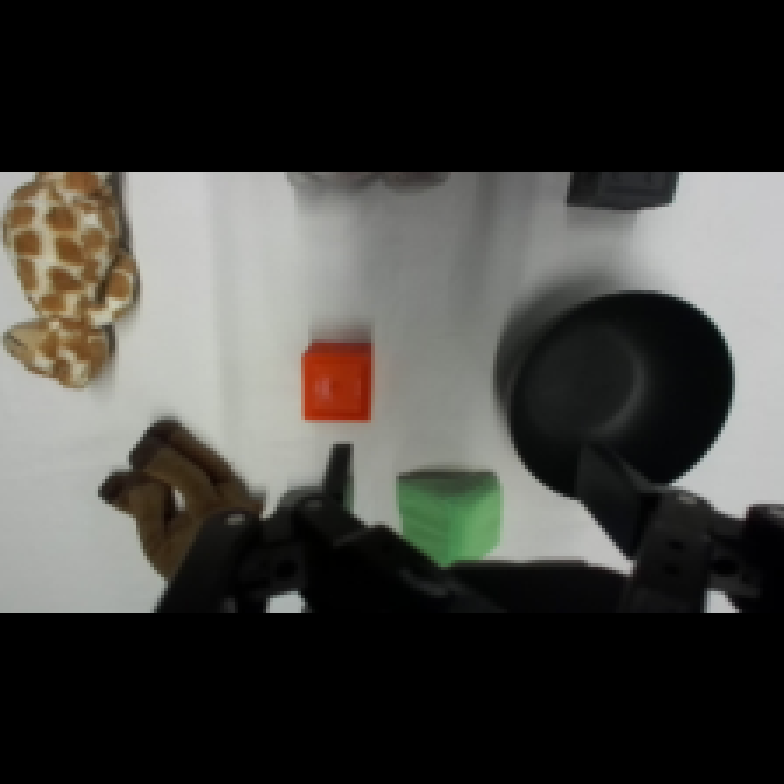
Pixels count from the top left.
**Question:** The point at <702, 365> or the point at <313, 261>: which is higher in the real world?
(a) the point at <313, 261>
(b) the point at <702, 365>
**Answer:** b

